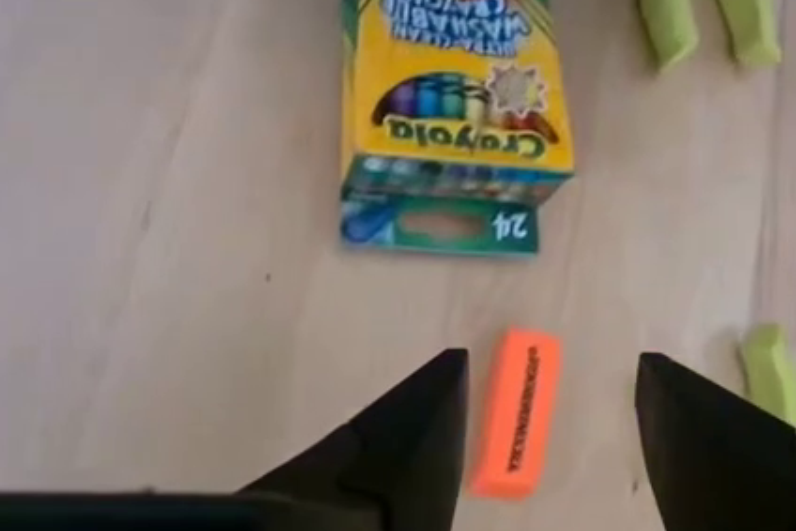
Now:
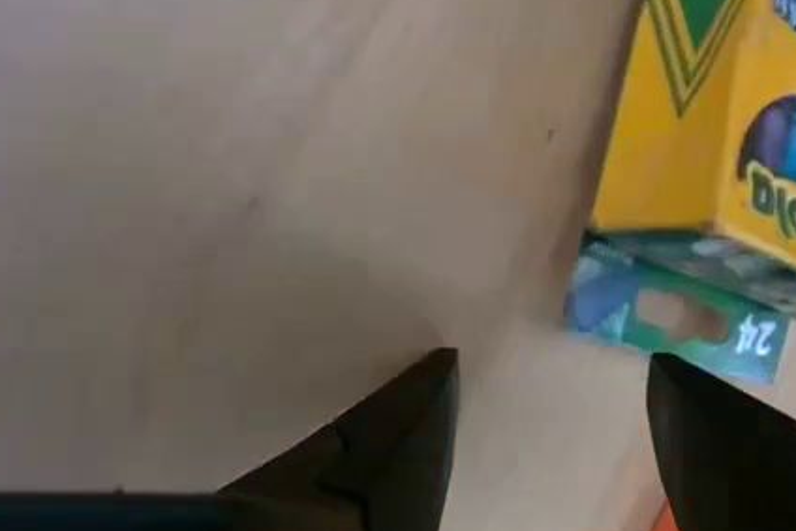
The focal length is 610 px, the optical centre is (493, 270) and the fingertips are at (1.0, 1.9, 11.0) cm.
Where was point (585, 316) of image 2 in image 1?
[358, 233]
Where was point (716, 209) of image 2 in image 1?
[356, 144]
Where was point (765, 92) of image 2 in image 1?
[391, 79]
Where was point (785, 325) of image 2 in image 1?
[534, 213]
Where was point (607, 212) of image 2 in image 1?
[345, 171]
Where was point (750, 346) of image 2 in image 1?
[508, 233]
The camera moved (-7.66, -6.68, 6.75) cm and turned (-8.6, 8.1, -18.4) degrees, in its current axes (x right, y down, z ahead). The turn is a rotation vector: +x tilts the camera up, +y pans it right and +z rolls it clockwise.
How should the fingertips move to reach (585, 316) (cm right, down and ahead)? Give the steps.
Match in image 1: (358, 233)
Lens distortion: small
With the camera's turn undone = (358, 233) rotated by (8.6, -8.1, 18.4) degrees = (296, 79)
Shift in x = 296 - 585 = -289 px
Pixels from centre = 296 - 493 = -197 px
Depth = (focal length × move right - pixels from centre × move ahead) / shift = (610 × (-7.66) - (-197) × 6.75) / (-289) = (-4672.6 - (-1329.75)) / (-289) = -3342.85 / (-289) = 11.6 cm
Right of the camera = (x - centre x) × depth / focal length = (585 - 493) × 11.6 / 610 = 1.7 cm
Down from the camera = (y - centre y) × depth / focal length = (316 - 270) × 11.6 / 610 = 0.9 cm
Offset = (right, down, depth) - fingertips = (1.7, 0.9, 11.6) - (1.0, 1.9, 11.0) = (0.7, -1.0, 0.6) cm
If I closed now, would that point be between the fingertips? maybe
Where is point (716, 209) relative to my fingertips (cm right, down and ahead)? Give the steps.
Match in image 1: (356, 144)
Lens distortion: small
With the camera's turn undone = (356, 144) rotated by (8.6, -8.1, 18.4) degrees = (321, -16)
Shift in x = 321 - 716 = -395 px
Pixels from centre = 321 - 493 = -172 px
Depth = (focal length × move right - pixels from centre × move ahead) / shift = (610 × (-7.66) - (-172) × 6.75) / (-395) = (-4672.6 - (-1161)) / (-395) = -3511.6 / (-395) = 8.9 cm
Right of the camera = (x - centre x) × depth / focal length = (716 - 493) × 8.9 / 610 = 3.3 cm
Down from the camera = (y - centre y) × depth / focal length = (209 - 270) × 8.9 / 610 = -0.9 cm
Offset = (right, down, depth) - fingertips = (3.3, -0.9, 8.9) - (1.0, 1.9, 11.0) = (2.3, -2.8, -2.1) cm
If I closed now, would that point be between the fingertips? no
